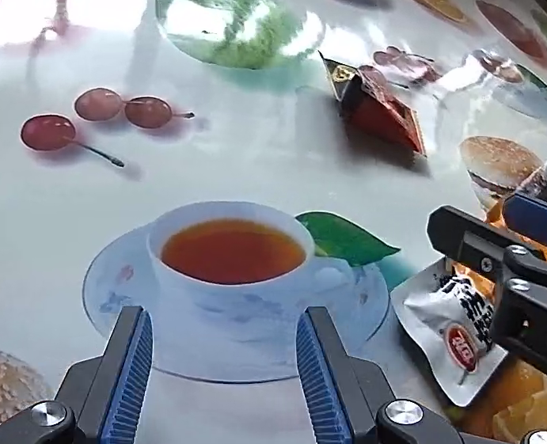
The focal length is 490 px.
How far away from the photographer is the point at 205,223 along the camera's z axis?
0.556ft

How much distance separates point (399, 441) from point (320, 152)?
15.1cm

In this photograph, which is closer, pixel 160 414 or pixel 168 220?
pixel 160 414

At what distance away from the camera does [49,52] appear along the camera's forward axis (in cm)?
18.3

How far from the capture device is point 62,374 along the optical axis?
4.91 inches

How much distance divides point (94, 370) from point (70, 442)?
1.9 cm

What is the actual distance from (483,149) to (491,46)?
151 mm

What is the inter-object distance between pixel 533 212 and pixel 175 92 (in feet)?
0.564

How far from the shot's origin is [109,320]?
5.46 inches

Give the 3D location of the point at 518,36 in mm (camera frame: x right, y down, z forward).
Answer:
(243, -174, 407)

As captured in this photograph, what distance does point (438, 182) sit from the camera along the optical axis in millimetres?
232

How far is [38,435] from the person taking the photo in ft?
0.226

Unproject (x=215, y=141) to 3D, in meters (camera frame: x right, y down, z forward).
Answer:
(-0.023, -0.032, 0.192)

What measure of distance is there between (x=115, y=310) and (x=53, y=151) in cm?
6.4

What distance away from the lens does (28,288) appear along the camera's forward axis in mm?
133

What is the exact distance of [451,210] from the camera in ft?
0.602

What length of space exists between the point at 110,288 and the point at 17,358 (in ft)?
0.121

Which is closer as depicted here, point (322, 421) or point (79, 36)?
point (322, 421)

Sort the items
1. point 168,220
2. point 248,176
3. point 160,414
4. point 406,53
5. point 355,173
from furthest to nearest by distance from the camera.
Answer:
point 406,53, point 355,173, point 248,176, point 168,220, point 160,414

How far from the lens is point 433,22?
0.336m

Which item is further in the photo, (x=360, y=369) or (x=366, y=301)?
(x=366, y=301)

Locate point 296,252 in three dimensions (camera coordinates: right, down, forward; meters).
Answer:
(0.008, 0.011, 0.178)

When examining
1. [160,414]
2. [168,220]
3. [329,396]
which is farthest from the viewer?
[168,220]
